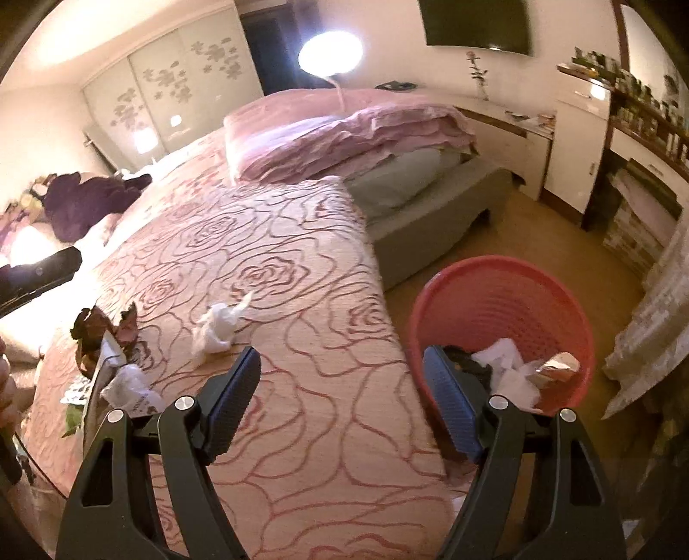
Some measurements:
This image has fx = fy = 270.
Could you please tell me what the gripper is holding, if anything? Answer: The open gripper at the bottom of the photo is not holding anything.
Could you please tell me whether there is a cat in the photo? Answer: No, there is no cat to be seen in the photo.
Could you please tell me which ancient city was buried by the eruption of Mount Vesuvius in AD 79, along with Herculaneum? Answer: Pompeii
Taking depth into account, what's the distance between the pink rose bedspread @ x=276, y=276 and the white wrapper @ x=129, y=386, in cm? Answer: 17.3
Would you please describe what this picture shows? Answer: It shows a bedroom with a rose-patterned cover in front, crumpled white items and other litter on it, a red basket holding some rubbish to the right, and a bed, a bright lamp and white furniture behind.
